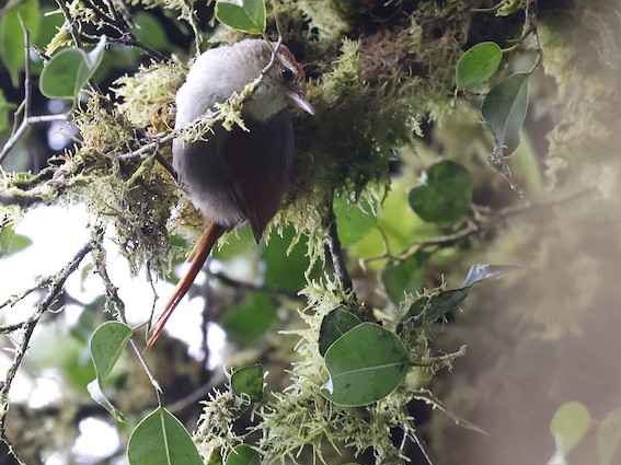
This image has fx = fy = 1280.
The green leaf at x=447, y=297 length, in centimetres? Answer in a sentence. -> The actual length of the green leaf at x=447, y=297 is close to 5.4 centimetres.
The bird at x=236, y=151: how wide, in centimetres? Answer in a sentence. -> The real width of the bird at x=236, y=151 is roughly 4.8 centimetres.
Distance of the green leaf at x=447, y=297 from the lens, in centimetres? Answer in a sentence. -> The camera is separated from the green leaf at x=447, y=297 by 56.0 centimetres.
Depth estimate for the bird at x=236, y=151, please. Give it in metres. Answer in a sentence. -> The range from the camera to the bird at x=236, y=151 is 0.518 metres.
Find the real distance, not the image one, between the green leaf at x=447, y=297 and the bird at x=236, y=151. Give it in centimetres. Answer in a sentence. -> The actual distance between the green leaf at x=447, y=297 and the bird at x=236, y=151 is close to 11.5 centimetres.
